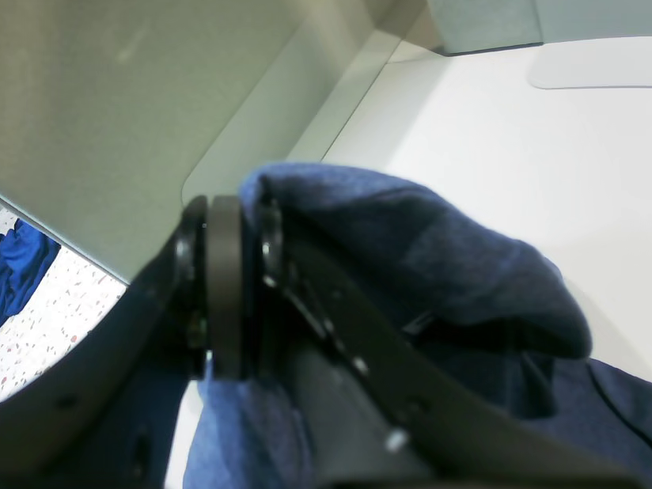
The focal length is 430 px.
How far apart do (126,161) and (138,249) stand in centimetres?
9.0

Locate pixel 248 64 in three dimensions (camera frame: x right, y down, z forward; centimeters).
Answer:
(-8.4, -19.4, 46.1)

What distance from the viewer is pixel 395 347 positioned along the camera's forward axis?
0.071 meters

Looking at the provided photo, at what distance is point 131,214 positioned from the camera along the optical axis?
1.337 ft

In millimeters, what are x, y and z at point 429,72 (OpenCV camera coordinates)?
(113, -194, 512)

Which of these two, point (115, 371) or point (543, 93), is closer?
point (115, 371)

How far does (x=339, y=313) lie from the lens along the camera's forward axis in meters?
0.077

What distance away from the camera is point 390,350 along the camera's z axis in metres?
0.070

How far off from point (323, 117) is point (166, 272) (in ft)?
1.604

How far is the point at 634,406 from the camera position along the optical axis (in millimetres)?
240

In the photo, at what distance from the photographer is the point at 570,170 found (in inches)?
14.58

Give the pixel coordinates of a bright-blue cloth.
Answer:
(14, 276)

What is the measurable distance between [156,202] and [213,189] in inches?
2.65

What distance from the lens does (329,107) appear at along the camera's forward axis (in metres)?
0.549

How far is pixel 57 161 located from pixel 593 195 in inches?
16.92

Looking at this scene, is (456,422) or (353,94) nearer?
(456,422)

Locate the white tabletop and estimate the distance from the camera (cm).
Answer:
(631, 169), 34.9 cm

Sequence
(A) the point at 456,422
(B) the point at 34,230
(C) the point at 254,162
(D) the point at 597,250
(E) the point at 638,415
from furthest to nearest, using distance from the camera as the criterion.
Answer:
1. (B) the point at 34,230
2. (C) the point at 254,162
3. (D) the point at 597,250
4. (E) the point at 638,415
5. (A) the point at 456,422

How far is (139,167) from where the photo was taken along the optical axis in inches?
15.85
